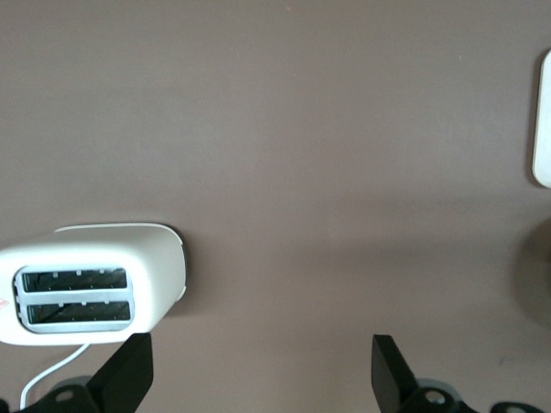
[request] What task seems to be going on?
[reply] Unclear; possibly something involving a toaster
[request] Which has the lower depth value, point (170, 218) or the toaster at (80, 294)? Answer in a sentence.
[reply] The toaster at (80, 294) is nearer.
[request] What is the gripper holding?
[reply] The gripper is open and isn't holding anything.
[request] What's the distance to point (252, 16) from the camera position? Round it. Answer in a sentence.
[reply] Point (252, 16) sits about 58 cm away.
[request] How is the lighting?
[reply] Dim and soft, with faint shadows
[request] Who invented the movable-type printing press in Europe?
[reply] Johannes Gutenberg introduced it in the 15th century.
